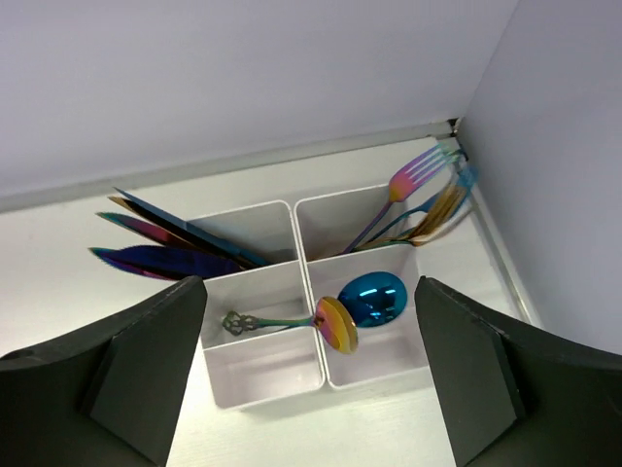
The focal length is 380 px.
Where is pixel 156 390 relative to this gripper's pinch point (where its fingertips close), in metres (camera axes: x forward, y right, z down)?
(-0.043, -0.042, 0.023)

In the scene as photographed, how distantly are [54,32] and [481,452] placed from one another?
42.4 cm

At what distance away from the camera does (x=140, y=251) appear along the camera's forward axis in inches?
10.29

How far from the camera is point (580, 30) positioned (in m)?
0.331

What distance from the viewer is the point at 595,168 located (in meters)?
0.341

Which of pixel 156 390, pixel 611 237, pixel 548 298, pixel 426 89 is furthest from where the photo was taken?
pixel 426 89

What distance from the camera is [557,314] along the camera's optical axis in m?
0.415

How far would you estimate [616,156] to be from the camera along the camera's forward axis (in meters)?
0.319

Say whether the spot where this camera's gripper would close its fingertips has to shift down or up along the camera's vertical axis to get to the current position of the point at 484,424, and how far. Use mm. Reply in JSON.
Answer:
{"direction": "down", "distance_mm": 25}

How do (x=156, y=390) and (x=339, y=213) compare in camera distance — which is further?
(x=339, y=213)

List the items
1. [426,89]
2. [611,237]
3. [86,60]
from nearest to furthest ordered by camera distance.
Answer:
[611,237], [86,60], [426,89]

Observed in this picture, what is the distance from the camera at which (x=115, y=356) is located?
0.274ft

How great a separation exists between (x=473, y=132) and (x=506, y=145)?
0.235 feet

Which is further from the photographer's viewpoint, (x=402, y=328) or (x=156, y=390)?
(x=402, y=328)

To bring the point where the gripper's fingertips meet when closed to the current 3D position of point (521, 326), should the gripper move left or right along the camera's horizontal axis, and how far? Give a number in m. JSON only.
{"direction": "right", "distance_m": 0.052}

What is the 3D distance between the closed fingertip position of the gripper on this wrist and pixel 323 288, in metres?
0.233

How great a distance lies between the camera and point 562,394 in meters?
0.061

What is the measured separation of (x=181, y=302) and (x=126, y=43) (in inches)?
12.93

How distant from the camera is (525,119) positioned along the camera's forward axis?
0.418m

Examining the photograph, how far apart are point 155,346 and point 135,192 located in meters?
0.427

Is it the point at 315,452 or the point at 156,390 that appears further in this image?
the point at 315,452

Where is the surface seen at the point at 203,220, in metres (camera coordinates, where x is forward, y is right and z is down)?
(0.316, -0.086, -0.009)

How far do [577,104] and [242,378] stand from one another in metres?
0.411

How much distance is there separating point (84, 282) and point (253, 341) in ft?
0.791

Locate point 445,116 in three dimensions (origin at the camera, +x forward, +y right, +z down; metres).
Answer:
(0.535, 0.193, -0.162)

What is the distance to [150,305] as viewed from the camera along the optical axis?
110 mm

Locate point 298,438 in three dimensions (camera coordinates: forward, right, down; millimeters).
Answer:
(361, -8, 196)
